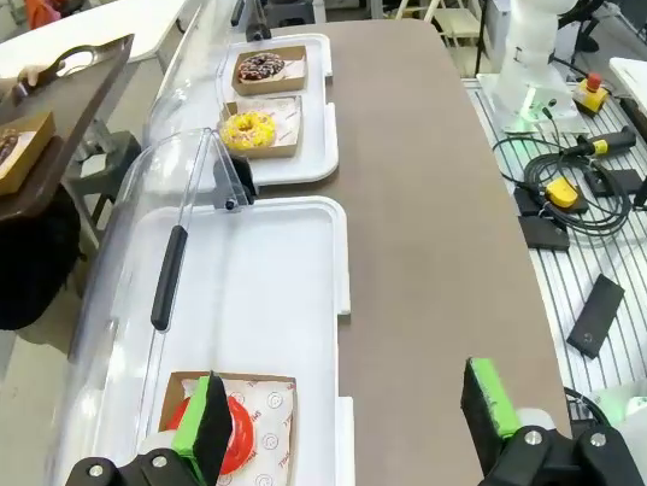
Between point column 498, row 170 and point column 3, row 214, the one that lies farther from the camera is point column 498, row 170.
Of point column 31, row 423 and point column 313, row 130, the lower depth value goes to point column 313, row 130.
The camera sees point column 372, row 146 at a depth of 0.69 m.
